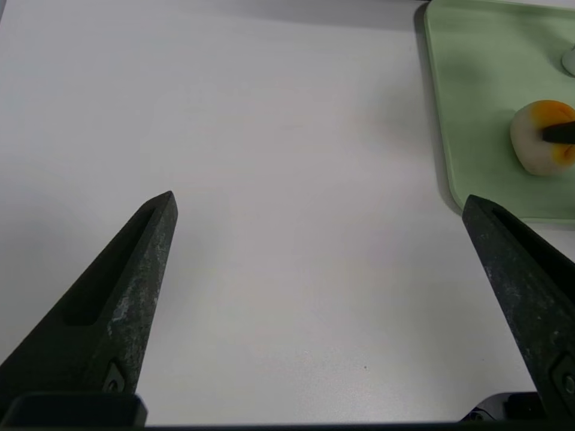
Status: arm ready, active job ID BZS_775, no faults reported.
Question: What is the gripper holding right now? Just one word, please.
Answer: Nothing

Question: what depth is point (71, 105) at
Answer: Roughly 34.7 cm.

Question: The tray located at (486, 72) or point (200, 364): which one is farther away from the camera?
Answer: The tray located at (486, 72).

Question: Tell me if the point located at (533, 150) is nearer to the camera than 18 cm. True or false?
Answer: False.

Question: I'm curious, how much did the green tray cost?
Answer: I can't tell its price from the photo.

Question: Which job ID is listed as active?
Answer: The active job ID is BZS_775.

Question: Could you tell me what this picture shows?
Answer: A gripper's two dark fingers are open above a plain white surface, with a green tray at the upper right holding a rounded white and yellow-orange object.

